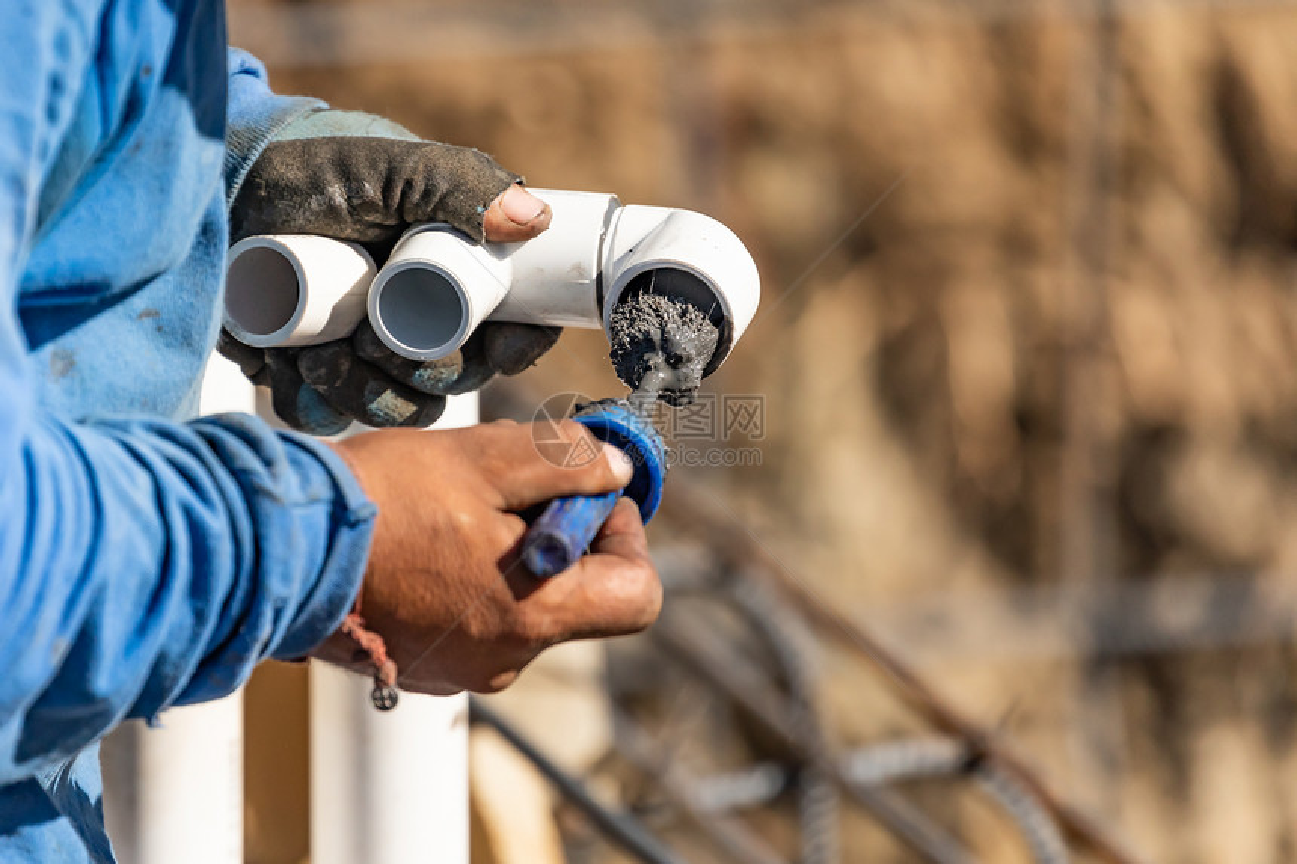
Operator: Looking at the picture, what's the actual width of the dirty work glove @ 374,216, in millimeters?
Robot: 101
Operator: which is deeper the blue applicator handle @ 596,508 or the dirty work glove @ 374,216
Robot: dirty work glove
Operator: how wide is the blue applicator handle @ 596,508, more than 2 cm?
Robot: Yes
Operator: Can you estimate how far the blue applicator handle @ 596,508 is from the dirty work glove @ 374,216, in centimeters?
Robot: 15.8
